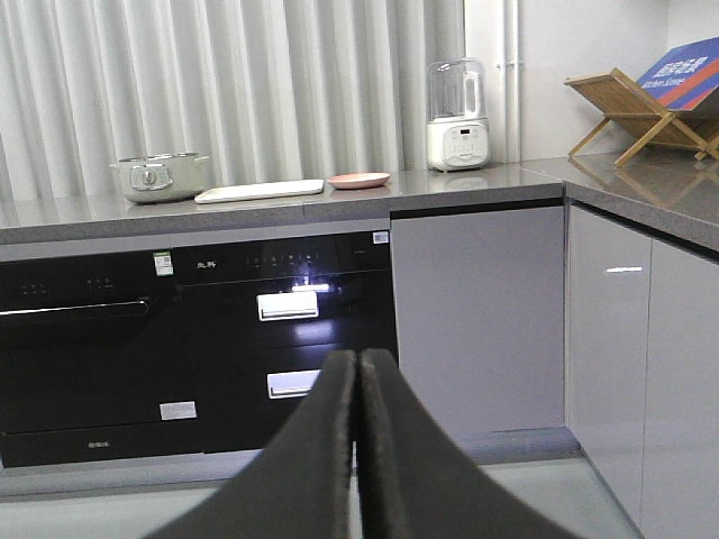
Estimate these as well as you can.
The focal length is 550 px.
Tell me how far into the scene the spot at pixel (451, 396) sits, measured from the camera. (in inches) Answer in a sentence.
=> Relative to the camera, the spot at pixel (451, 396) sits at a depth of 63.5in.
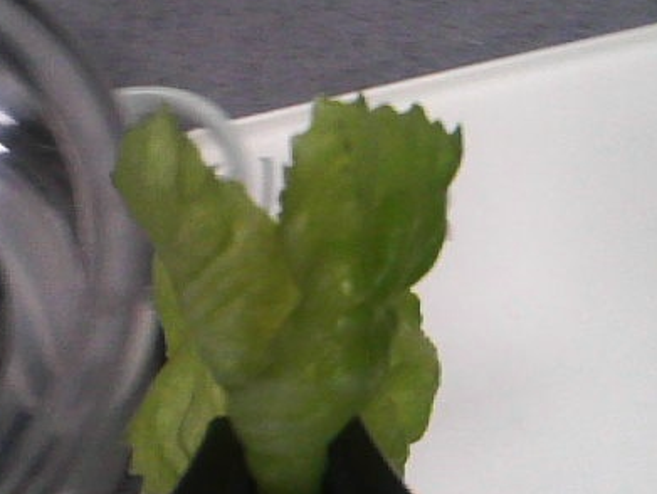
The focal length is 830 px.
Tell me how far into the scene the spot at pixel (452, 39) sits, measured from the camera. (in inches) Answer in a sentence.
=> Relative to the camera, the spot at pixel (452, 39) sits at a depth of 17.8in.
